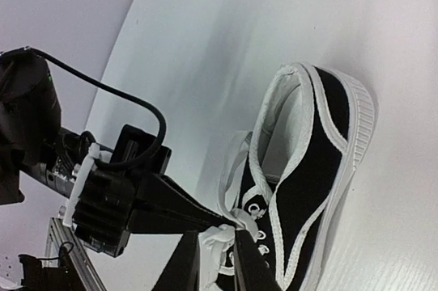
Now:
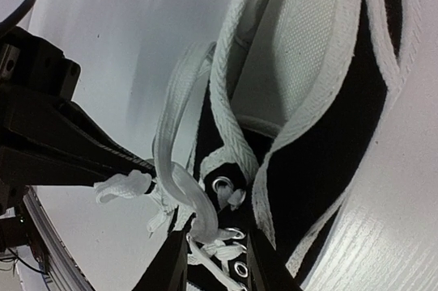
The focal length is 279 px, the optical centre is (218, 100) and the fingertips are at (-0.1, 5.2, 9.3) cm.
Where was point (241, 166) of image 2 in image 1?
[264, 197]
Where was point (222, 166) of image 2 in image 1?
[254, 197]
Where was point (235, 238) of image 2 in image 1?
[260, 238]
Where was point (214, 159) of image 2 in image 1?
[250, 193]
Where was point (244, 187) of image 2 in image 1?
[265, 207]
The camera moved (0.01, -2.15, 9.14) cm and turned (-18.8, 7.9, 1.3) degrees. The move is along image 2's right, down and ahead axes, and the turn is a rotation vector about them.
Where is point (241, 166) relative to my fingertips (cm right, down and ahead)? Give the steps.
Match in image 1: (264, 197)
Lens distortion: too large to triangulate
Depth by eye ≈ 10.3 cm
Right of the camera = (x - centre x) * depth / focal length = (241 - 218) * 10.3 / 279 = 0.8 cm
Down from the camera = (y - centre y) * depth / focal length = (166 - 100) * 10.3 / 279 = 2.4 cm
From the fingertips = (right, down, depth) - fingertips = (0.8, 2.4, 10.3) - (-0.1, 5.2, 9.3) = (0.9, -2.8, 1.0) cm
Is that point where the fingertips would close? no
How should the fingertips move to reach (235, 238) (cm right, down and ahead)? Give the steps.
Match in image 1: (260, 238)
Lens distortion: too large to triangulate
Depth by eye ≈ 11.0 cm
Right of the camera ≈ 0.7 cm
Down from the camera ≈ 5.9 cm
From the fingertips = (right, down, depth) - fingertips = (0.7, 5.9, 11.0) - (-0.1, 5.2, 9.3) = (0.8, 0.7, 1.7) cm
Is that point where the fingertips would close? maybe
